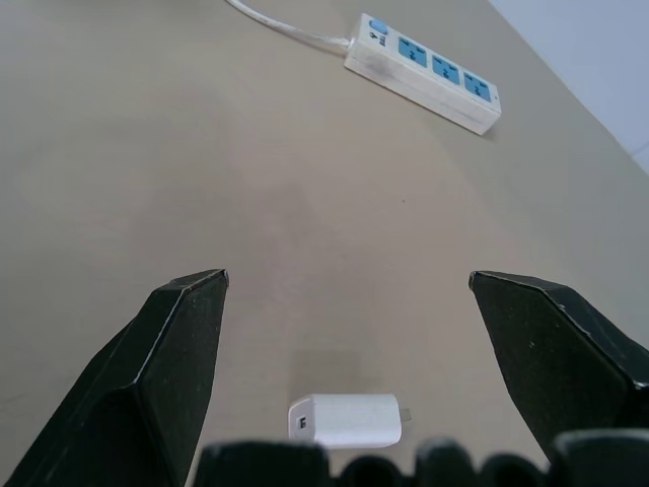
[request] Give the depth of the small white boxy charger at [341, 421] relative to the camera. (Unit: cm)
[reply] About 19.0 cm
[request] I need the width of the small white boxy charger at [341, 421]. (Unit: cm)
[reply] About 2.4 cm
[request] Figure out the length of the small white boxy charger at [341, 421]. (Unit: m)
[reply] About 0.057 m
